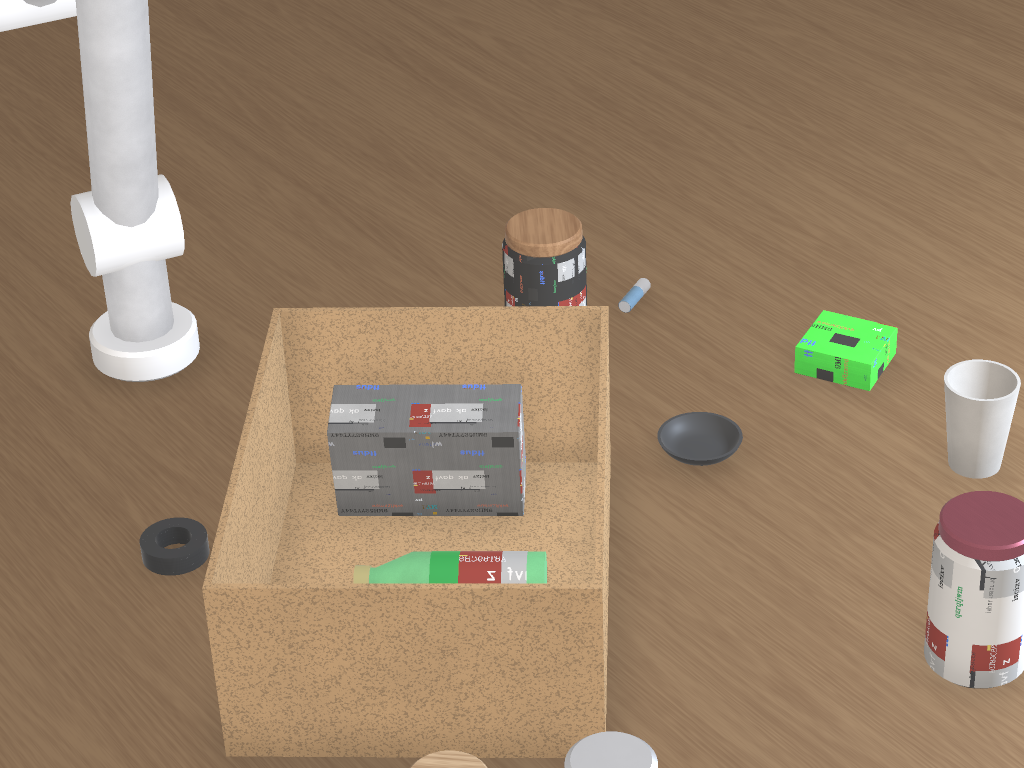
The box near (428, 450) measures 0.12 m across.
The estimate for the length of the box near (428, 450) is 0.17 m.
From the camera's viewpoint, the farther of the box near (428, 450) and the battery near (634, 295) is the battery.
